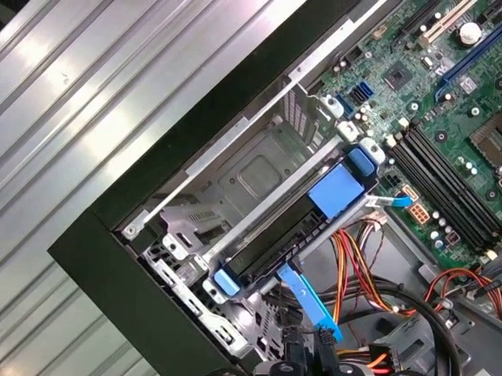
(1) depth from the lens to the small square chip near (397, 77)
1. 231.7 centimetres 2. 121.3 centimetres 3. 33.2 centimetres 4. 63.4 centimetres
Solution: 3. 33.2 centimetres
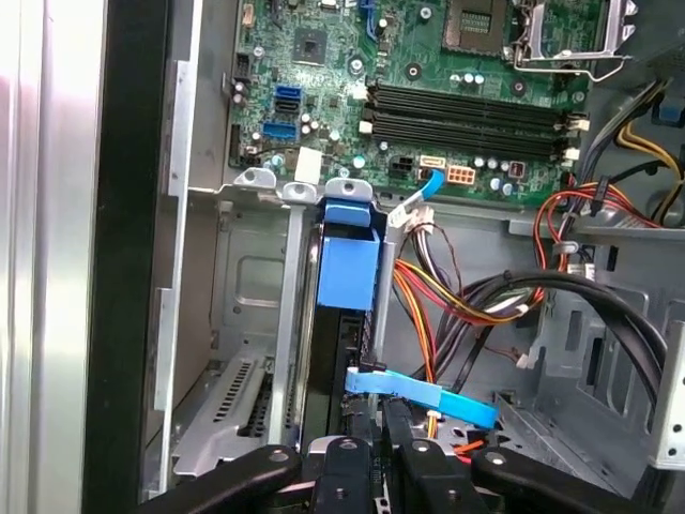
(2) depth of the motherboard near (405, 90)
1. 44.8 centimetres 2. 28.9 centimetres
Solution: 2. 28.9 centimetres
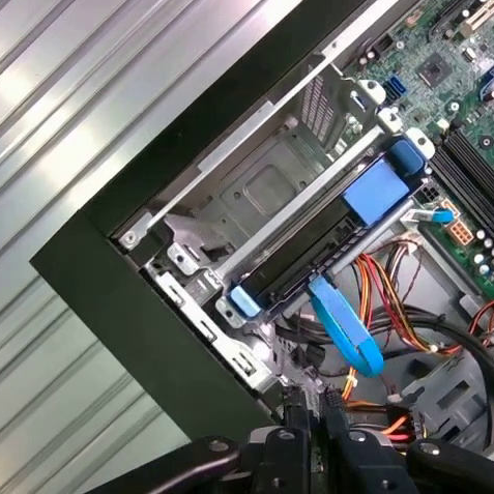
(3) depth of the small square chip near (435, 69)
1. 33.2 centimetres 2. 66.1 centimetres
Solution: 1. 33.2 centimetres
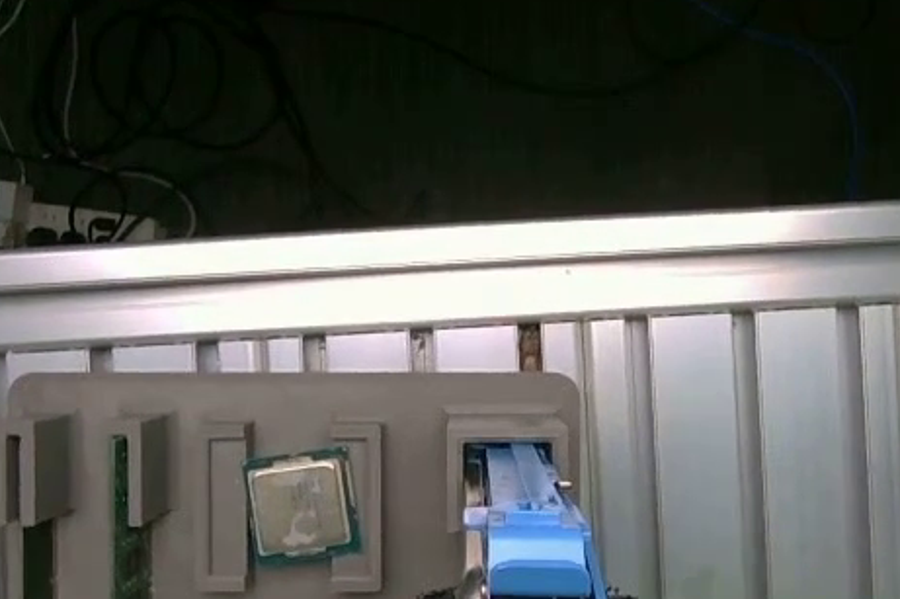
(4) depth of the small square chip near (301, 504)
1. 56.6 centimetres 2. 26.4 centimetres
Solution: 2. 26.4 centimetres
